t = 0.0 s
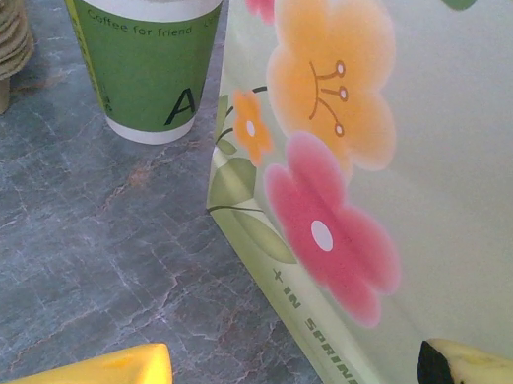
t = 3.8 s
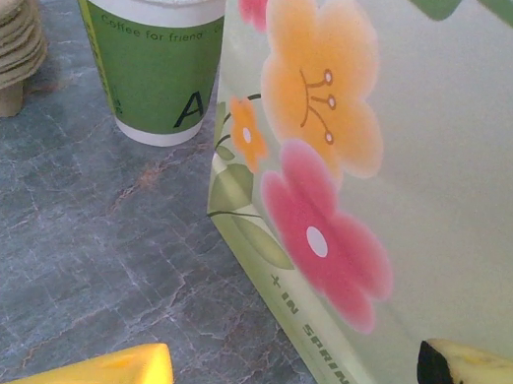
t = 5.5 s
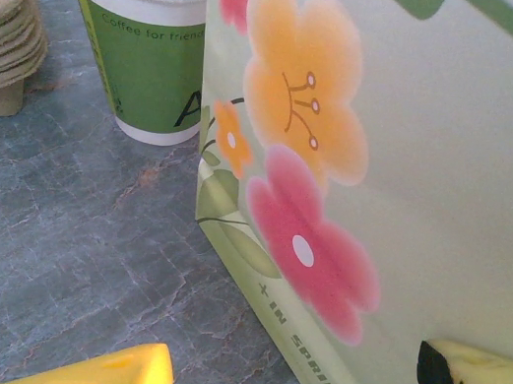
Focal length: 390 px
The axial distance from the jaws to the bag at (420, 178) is 9 mm.
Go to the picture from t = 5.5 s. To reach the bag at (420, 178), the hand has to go right.
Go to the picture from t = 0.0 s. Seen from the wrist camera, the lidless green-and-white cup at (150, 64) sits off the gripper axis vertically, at 57 mm up.
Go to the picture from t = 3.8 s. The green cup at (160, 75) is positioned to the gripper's left.
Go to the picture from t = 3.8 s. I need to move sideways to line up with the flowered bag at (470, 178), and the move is 38 mm to the right.
